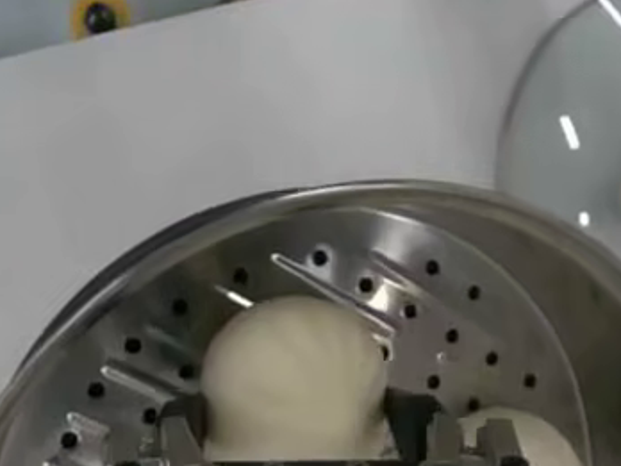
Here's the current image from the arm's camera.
What's the distance to the spot at pixel column 250, row 263 from the camera position? Roughly is fine. Reply in plain English.

Measured from the camera, the spot at pixel column 250, row 263 is 25 cm away.

Where in the image can you see a perforated tray?

column 413, row 315

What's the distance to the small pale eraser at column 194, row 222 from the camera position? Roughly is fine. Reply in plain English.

There isn't a small pale eraser in this view.

